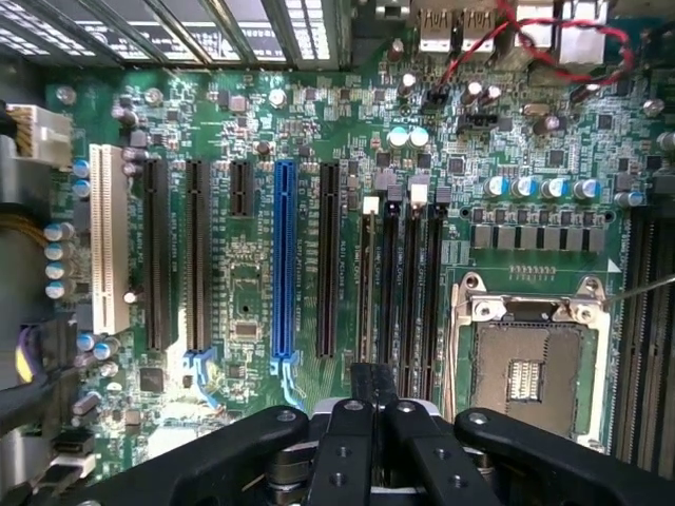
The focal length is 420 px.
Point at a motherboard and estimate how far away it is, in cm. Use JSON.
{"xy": [285, 229], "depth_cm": 18.8}
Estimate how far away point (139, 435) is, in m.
0.21
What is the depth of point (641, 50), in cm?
18.1
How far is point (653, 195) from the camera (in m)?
0.18
